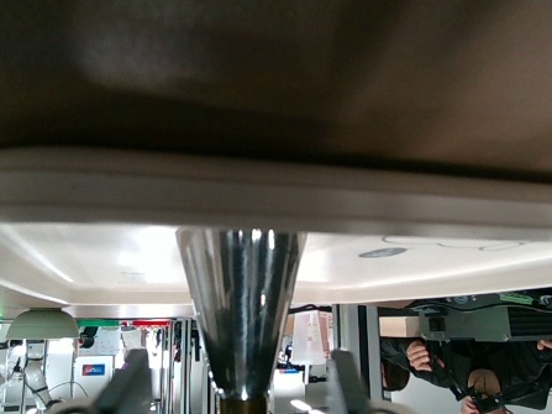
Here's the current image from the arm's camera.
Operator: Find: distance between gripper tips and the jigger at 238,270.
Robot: 55 mm
